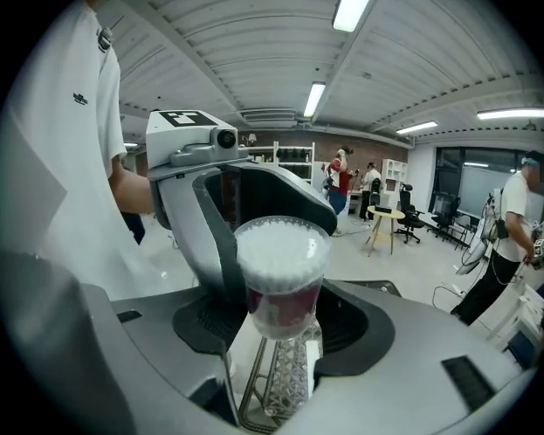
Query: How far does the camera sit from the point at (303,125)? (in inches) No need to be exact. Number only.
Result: 125
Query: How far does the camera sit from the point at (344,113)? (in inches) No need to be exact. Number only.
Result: 100
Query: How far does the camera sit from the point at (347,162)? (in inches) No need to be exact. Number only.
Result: 139
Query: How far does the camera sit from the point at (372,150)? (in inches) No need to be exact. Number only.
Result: 129
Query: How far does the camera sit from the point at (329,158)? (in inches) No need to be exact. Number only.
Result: 141
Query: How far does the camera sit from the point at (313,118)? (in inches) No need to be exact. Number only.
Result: 113
